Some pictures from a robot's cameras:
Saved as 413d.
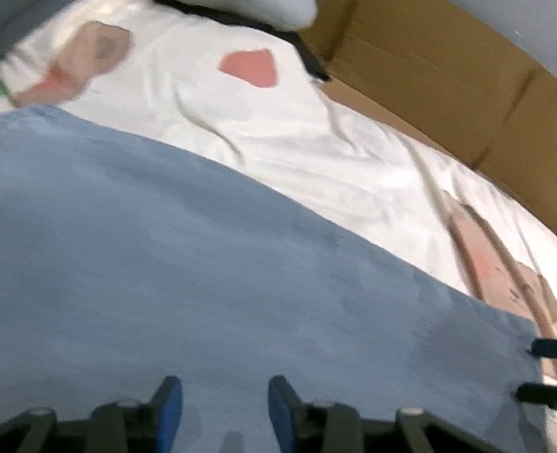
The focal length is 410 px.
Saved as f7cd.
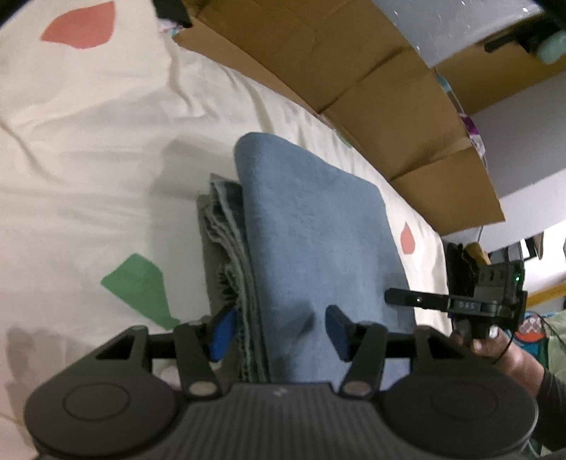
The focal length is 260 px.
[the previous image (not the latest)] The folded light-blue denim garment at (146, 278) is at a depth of 0.217 meters.
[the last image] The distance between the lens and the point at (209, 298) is 0.175 meters.
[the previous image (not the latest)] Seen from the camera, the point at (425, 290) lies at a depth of 0.290 meters.
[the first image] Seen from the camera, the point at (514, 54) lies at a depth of 0.460 meters.
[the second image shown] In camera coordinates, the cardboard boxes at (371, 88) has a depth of 0.357 meters.
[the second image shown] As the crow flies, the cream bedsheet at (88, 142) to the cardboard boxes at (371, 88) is 0.403 meters.
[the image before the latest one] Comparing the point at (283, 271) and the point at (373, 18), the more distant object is the point at (373, 18).
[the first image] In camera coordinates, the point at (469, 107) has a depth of 0.530 meters.
